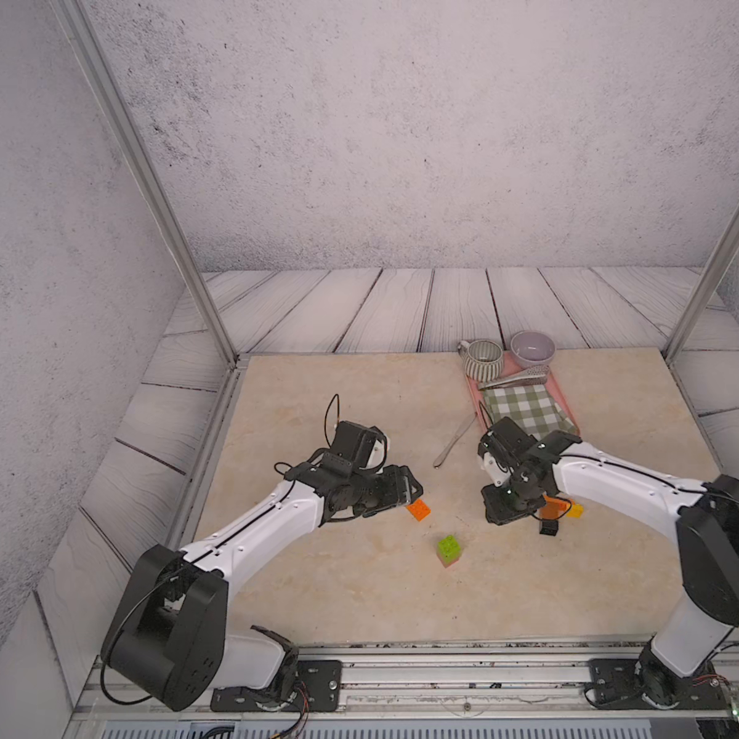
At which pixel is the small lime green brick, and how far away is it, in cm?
(449, 549), 84.5 cm
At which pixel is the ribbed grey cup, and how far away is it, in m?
(483, 359), 1.129 m
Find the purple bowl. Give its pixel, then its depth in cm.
(530, 349), 120.5 cm
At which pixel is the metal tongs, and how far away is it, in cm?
(526, 377), 113.0 cm
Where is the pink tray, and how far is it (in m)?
(511, 371), 1.186 m
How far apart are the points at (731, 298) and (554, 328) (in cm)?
39.2
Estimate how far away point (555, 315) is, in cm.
118.5
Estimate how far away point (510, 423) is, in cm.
73.6
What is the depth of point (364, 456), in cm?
70.7
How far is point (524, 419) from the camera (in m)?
1.084
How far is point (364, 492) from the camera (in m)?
0.728
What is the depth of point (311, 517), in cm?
59.3
